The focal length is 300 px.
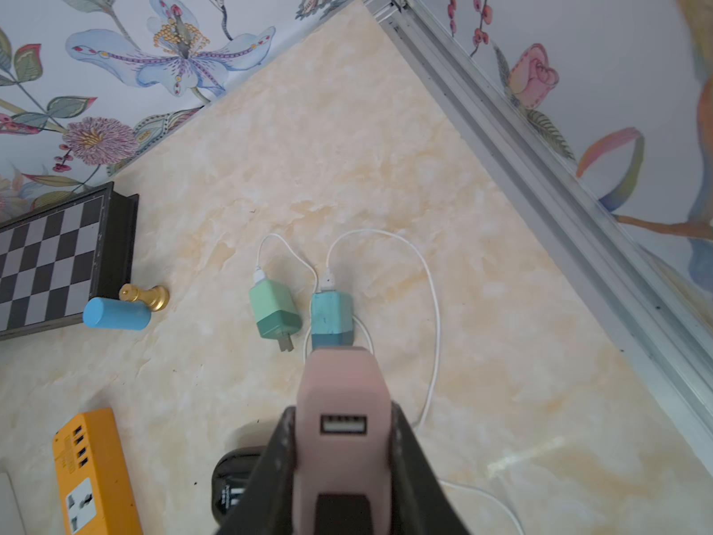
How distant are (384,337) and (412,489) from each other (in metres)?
0.204

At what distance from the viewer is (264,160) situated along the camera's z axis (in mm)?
361

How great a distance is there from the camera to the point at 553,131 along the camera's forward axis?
30.8 cm

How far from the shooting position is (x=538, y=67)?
28.8cm

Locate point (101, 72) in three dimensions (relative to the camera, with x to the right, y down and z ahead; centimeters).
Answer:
(-32.2, -23.0, 34.8)

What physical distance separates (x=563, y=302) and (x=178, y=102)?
52.6cm

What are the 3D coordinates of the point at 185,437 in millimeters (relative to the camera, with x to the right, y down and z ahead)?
(-176, 162, 301)

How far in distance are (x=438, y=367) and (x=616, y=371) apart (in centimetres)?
12.1

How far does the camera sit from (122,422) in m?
0.326

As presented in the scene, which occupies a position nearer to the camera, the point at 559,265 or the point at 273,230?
the point at 559,265

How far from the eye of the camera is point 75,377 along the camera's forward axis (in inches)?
14.17

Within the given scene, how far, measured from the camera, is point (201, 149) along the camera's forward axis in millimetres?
394

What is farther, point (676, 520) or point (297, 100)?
point (297, 100)

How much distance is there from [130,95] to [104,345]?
314 millimetres

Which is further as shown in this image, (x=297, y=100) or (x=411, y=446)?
(x=297, y=100)

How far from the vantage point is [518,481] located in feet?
0.744

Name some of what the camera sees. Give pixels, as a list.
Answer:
- pink USB charger block [338,384]

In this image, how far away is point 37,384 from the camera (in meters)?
0.374
